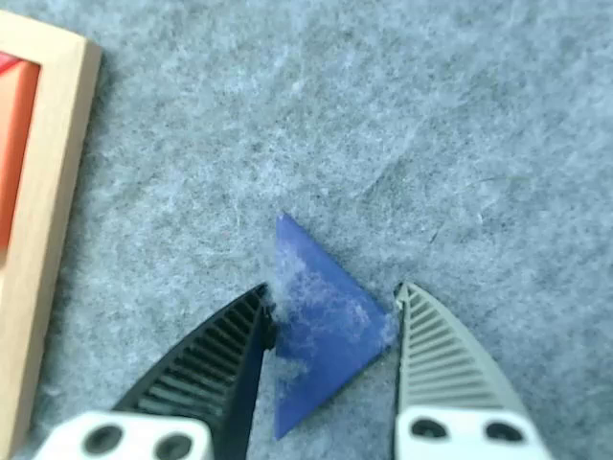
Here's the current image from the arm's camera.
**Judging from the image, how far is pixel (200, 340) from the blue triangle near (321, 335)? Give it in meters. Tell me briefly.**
Pixel (200, 340) and the blue triangle near (321, 335) are 0.033 m apart.

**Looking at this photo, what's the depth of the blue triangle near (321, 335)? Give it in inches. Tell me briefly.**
Relative to the camera, the blue triangle near (321, 335) sits at a depth of 4.6 in.

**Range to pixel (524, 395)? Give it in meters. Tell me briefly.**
Seen from the camera, pixel (524, 395) lies at a depth of 0.125 m.

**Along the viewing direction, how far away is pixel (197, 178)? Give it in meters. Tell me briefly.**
From the lens, pixel (197, 178) is about 0.118 m away.

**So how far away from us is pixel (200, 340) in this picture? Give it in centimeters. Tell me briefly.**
Relative to the camera, pixel (200, 340) sits at a depth of 10.0 cm.

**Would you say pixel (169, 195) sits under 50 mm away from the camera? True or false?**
false

